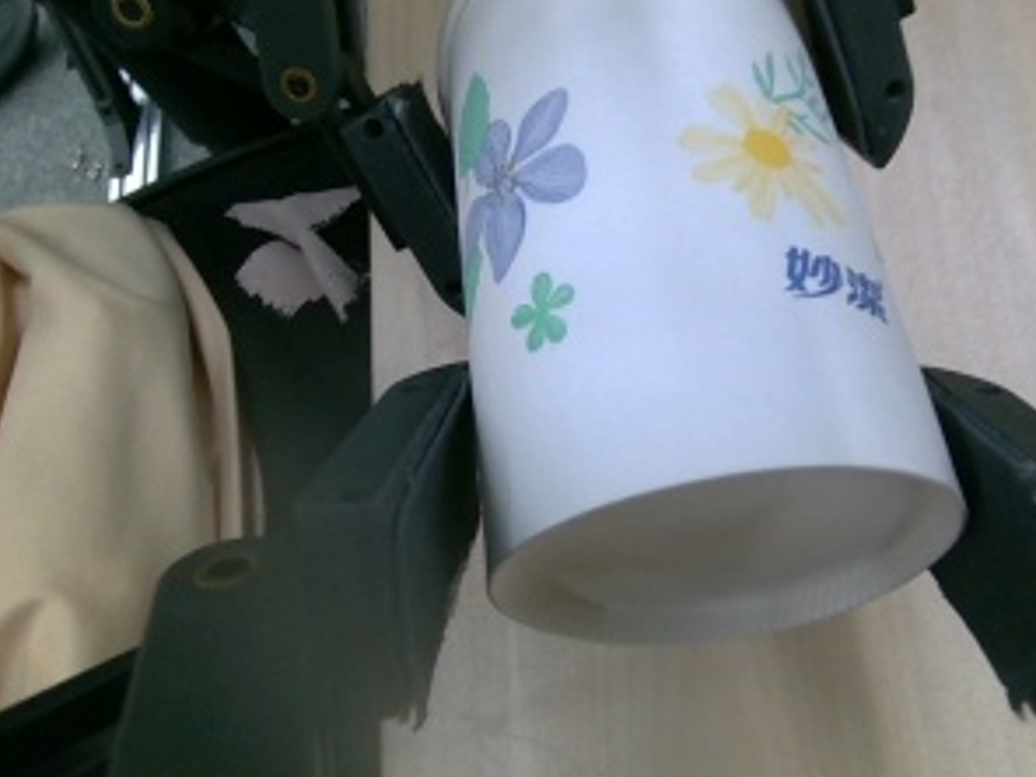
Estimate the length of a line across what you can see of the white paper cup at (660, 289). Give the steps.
Physical span ≈ 4.1 cm
Endpoints: (470, 308), (881, 268)
Apparent span = √((881 − 470)² + (308 − 268)²) = 413 px
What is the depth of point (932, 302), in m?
0.16
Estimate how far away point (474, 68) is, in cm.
8.6
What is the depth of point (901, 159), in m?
0.17
